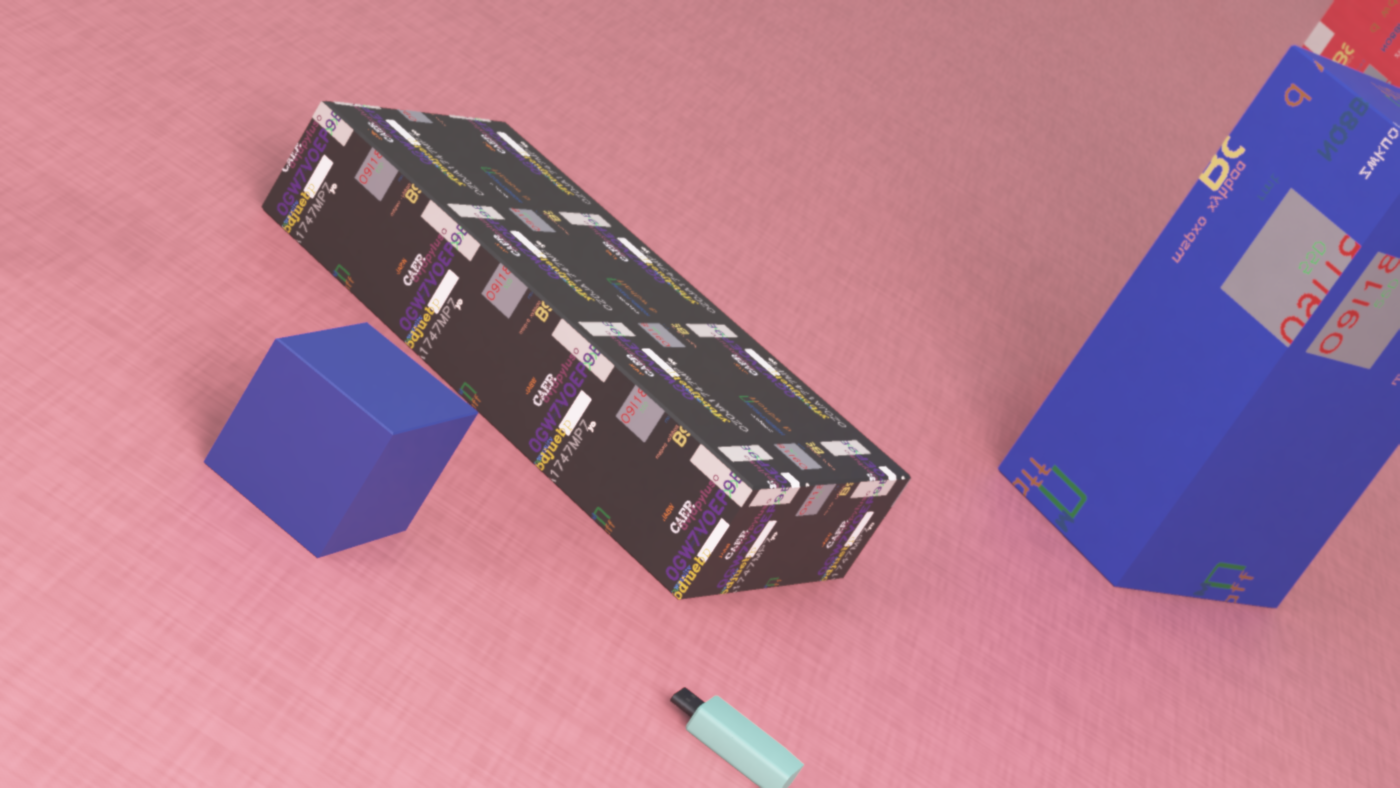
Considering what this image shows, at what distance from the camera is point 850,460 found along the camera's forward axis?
2.608 feet

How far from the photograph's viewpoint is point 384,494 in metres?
0.671

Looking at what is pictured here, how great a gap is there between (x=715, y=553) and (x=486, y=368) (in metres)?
0.083

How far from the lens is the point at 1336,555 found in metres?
1.119

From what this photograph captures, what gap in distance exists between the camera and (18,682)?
55.5cm

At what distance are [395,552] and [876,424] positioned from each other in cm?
29.7

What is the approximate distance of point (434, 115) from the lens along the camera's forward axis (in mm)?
850

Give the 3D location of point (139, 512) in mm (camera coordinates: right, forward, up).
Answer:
(-120, 636, -25)

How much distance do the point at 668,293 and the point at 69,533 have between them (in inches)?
10.06

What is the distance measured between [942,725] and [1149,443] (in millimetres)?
198

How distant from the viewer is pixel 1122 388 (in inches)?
37.51

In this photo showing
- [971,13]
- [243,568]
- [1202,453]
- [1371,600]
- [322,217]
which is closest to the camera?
[243,568]

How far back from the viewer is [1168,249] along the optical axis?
3.109 ft

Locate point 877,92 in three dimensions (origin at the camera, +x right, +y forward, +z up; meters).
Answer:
(0.081, 1.354, 0.138)

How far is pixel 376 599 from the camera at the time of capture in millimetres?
662

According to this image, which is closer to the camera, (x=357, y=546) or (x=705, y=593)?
(x=357, y=546)

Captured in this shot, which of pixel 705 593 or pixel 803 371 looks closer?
pixel 705 593
